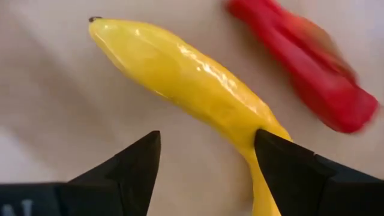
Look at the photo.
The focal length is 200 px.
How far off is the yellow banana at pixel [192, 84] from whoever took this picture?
10.9 cm
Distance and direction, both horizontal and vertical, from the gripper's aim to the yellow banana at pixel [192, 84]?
1.0 cm left; 3.0 cm up
